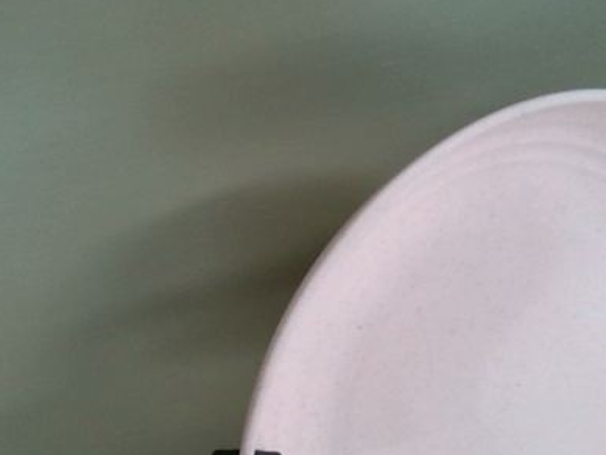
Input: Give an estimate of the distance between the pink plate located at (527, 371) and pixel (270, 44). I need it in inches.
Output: Somewhere around 6.4 inches.
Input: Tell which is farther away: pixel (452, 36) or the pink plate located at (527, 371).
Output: Pixel (452, 36) is further away.
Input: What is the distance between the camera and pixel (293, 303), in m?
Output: Estimated at 0.165 meters.
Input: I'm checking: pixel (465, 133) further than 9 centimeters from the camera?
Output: Yes
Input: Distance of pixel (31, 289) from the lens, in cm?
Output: 25.1 centimeters or so.
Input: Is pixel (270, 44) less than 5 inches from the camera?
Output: No
